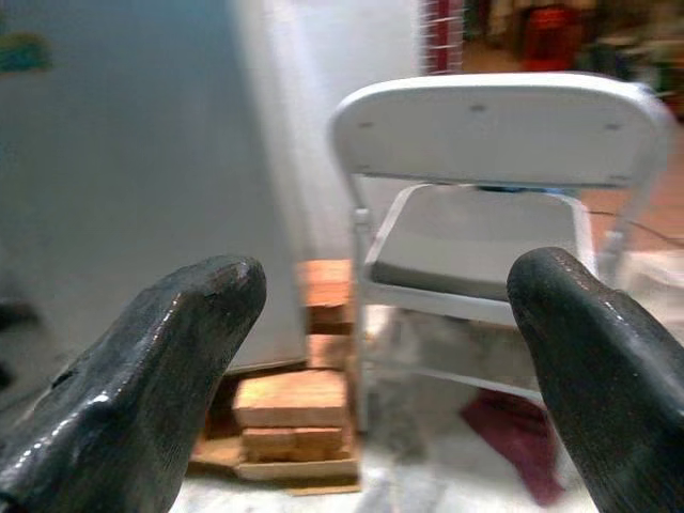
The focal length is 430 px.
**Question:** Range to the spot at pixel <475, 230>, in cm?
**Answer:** 86.0cm

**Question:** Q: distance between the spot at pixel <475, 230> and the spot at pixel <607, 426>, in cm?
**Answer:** 82.7cm

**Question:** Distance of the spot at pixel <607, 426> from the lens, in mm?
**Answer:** 68mm

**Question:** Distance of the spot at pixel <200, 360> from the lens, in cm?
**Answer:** 7.6cm

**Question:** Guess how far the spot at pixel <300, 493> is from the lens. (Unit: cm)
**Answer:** 85.0cm

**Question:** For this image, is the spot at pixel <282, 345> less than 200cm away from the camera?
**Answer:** yes

